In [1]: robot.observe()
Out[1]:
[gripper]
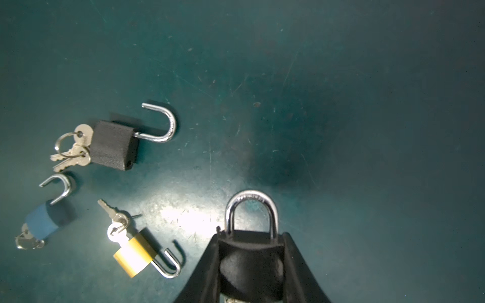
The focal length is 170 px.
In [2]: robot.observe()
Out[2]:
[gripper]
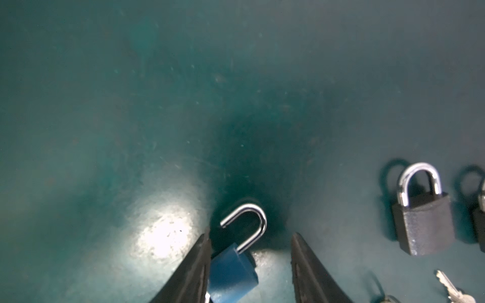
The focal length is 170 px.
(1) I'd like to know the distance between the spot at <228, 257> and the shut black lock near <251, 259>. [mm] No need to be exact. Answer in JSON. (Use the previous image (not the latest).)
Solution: {"estimate_mm": 11}
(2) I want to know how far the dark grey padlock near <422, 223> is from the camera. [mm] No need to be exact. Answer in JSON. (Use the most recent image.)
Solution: {"estimate_mm": 101}
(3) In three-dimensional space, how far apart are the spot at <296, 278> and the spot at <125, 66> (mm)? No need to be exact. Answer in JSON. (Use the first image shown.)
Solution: {"estimate_mm": 171}
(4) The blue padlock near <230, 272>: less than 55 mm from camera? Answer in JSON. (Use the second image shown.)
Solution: {"estimate": false}
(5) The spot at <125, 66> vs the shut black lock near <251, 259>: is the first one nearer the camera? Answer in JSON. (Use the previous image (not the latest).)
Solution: {"estimate": false}
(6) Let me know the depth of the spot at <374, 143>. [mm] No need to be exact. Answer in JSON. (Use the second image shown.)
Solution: {"estimate_mm": 106}
